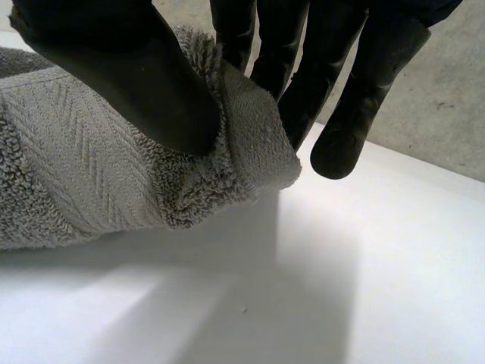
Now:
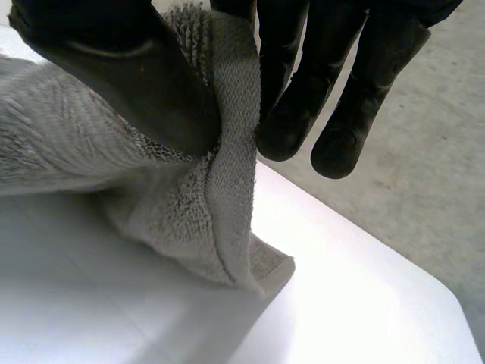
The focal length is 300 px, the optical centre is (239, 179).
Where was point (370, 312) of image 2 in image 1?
[482, 242]
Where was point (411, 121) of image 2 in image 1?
[470, 19]
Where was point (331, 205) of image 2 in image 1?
[385, 144]
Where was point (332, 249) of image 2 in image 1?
[407, 185]
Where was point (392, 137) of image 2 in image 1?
[447, 45]
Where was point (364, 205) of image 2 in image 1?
[424, 135]
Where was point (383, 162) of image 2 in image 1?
[441, 78]
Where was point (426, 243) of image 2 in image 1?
out of view
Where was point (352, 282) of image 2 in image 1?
[445, 214]
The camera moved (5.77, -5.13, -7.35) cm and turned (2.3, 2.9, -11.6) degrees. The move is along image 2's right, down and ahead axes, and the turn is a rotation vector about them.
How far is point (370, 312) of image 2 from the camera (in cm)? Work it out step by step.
In image 1: (482, 242)
Lens distortion: small
Corrected for the turn = (482, 242) rotated by (-2.3, -2.9, 11.6) degrees = (443, 297)
Shift in x = 443 - 370 = 73 px
Pixels from centre = 443 - 239 = 204 px
Depth = (focal length · move right - pixels from centre · move ahead) / shift = (300 · 5.77 - 204 · (-7.35)) / 73 = (1731 - (-1499.4)) / 73 = 3230.4 / 73 = 44.3 cm
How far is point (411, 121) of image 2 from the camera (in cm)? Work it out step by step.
In image 1: (470, 19)
Lens distortion: small
Corrected for the turn = (470, 19) rotated by (-2.3, -2.9, 11.6) degrees = (468, 85)
Shift in x = 468 - 411 = 57 px
Pixels from centre = 468 - 239 = 229 px
Depth = (focal length · move right - pixels from centre · move ahead) / shift = (300 · 5.77 - 229 · (-7.35)) / 57 = (1731 - (-1683.15)) / 57 = 3414.15 / 57 = 59.9 cm
